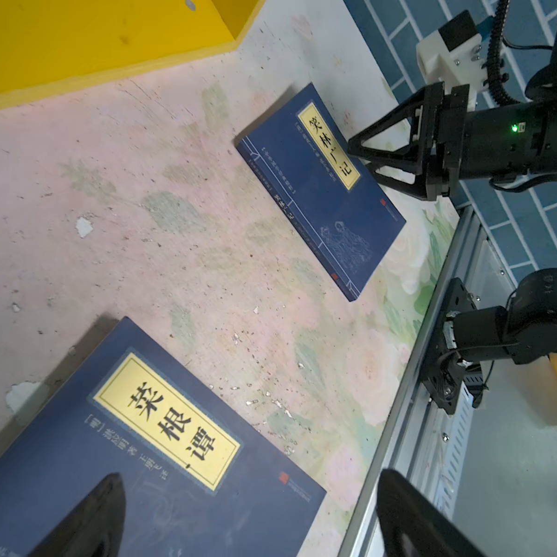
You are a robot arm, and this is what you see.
which direction does the yellow label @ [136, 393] need to be dragged to reach the navy book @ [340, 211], right or left? Answer: right
With respect to the camera, is the yellow label moved farther or closer when it's brought to the navy book? Answer: farther
To get the navy book onto the yellow label, is the required image direction down or up? Answer: down
